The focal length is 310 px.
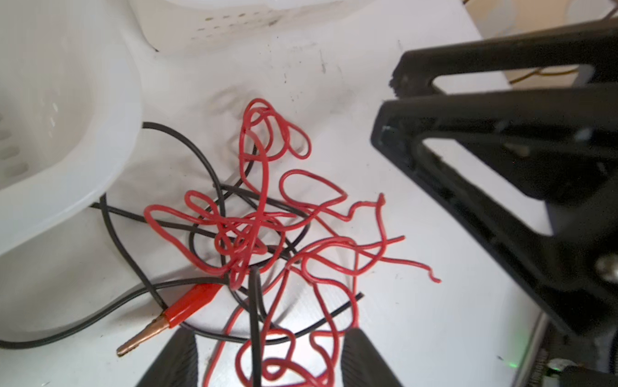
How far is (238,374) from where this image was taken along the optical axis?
193mm

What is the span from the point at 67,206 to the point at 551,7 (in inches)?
22.98

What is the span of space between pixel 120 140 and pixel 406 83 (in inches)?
4.21

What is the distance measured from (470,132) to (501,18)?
0.510 meters

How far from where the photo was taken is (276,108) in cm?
24.2

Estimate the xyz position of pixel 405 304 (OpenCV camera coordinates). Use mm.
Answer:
(79, 86, 278)

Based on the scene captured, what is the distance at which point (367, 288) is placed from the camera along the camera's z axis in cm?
26.0

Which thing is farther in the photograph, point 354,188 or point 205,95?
point 354,188

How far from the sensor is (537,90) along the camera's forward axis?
3.20 inches

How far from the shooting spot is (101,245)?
0.533 feet

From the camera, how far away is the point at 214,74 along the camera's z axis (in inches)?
8.54

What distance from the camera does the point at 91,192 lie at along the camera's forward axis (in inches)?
3.17

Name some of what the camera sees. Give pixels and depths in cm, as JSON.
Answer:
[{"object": "red alligator clip", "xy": [188, 304], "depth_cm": 17.3}]

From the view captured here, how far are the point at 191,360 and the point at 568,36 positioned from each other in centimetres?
14.8

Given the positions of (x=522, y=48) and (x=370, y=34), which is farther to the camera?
(x=370, y=34)

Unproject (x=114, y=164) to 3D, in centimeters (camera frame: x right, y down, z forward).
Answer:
(-5.8, -0.8, 8.4)

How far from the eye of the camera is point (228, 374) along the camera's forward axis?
19.0 centimetres

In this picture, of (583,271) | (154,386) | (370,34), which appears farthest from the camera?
(370,34)
